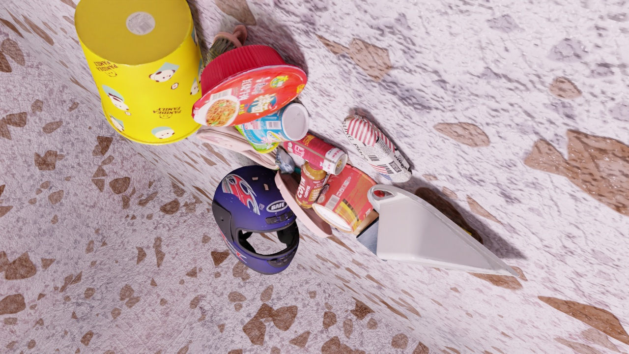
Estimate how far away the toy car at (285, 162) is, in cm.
115.7
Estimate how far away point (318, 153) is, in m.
0.909
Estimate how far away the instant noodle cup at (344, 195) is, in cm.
99.7
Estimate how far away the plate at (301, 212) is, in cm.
123.0
